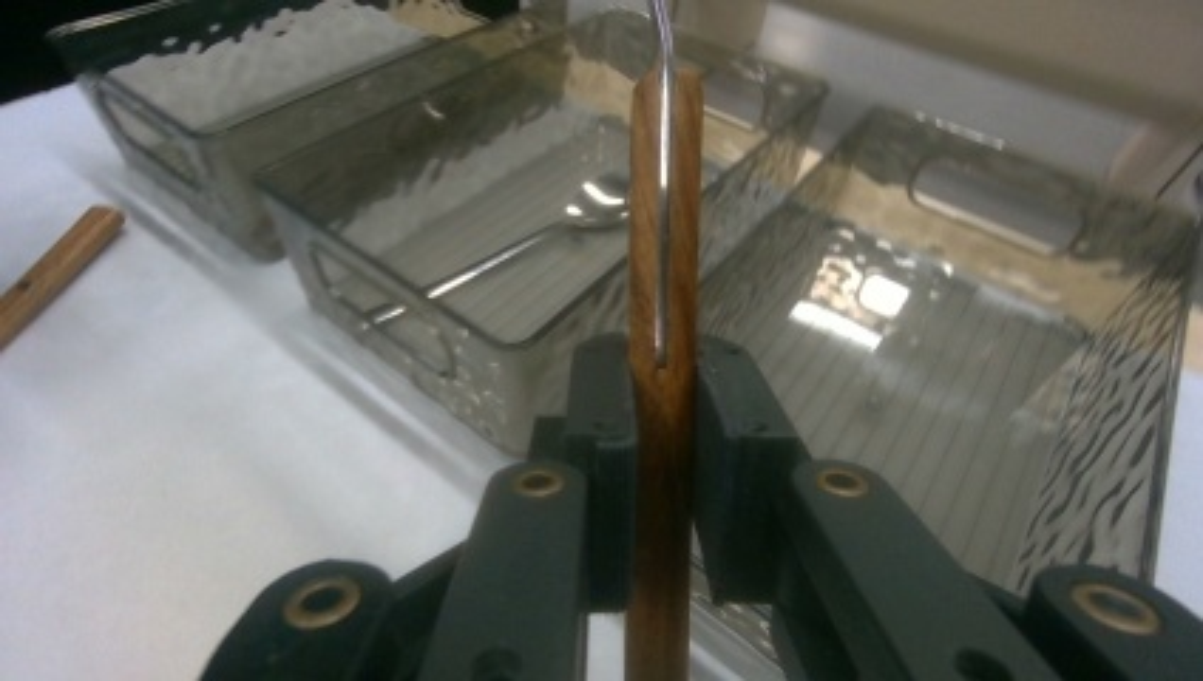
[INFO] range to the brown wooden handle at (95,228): 32.0 cm
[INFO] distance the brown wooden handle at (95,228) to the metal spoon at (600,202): 26.7 cm
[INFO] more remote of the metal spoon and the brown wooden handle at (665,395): the metal spoon
